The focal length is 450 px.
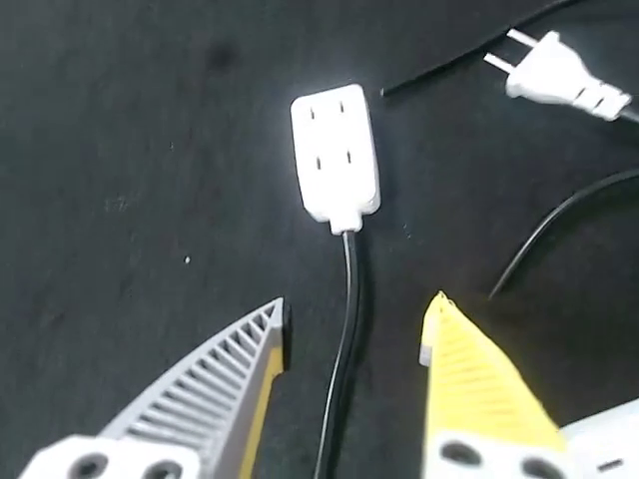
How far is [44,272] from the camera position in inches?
8.55

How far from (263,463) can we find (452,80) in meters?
0.168

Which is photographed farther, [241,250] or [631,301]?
[241,250]

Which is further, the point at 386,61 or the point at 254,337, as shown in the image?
the point at 386,61

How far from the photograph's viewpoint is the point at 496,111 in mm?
180

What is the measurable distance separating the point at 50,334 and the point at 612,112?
0.244 m

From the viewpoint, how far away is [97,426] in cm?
19.0

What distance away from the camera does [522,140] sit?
17.4 cm

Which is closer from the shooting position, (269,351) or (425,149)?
(269,351)

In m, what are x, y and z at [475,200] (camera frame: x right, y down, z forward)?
(0.063, -0.013, 0.173)

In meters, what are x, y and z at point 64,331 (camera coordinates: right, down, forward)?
(-0.110, 0.044, 0.206)

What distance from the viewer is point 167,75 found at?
229mm

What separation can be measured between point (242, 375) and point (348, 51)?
16.0 cm

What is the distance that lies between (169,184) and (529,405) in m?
0.175

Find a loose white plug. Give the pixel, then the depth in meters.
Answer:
(555,72), 0.167 meters

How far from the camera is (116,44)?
0.244m

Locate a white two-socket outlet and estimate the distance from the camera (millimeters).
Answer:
(334, 150), 173 millimeters

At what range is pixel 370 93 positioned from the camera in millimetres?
197

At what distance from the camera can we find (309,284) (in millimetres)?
181
